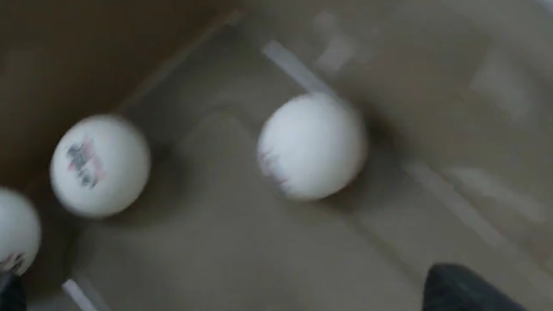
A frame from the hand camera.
dist the point at x=298, y=203 to the balls at x=100, y=164: 86 millimetres.
the point at x=143, y=260 observed depth: 344 millimetres.
depth to the balls at x=100, y=164: 317 millimetres.
estimated depth of the point at x=186, y=179: 354 millimetres.
less depth (the point at x=478, y=61 vs the point at x=298, y=203): The point at x=478, y=61.
estimated depth of the point at x=400, y=237: 325 millimetres.
the point at x=269, y=3 observed depth: 336 millimetres.
